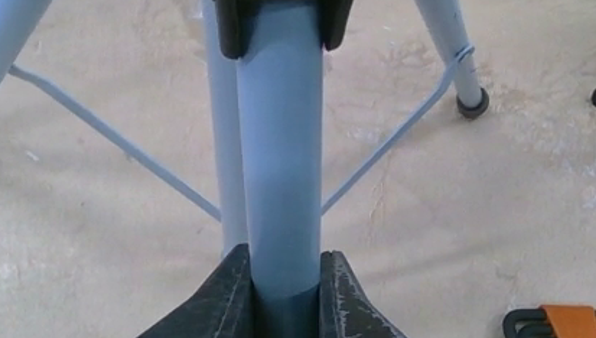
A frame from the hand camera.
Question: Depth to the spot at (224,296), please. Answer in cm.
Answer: approximately 10.7cm

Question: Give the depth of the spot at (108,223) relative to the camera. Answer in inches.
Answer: approximately 13.7in

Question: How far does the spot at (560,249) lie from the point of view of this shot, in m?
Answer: approximately 0.363m

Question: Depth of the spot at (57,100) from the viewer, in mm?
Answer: approximately 374mm

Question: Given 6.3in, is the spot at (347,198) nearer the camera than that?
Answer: no

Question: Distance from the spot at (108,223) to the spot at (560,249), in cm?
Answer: approximately 26.1cm

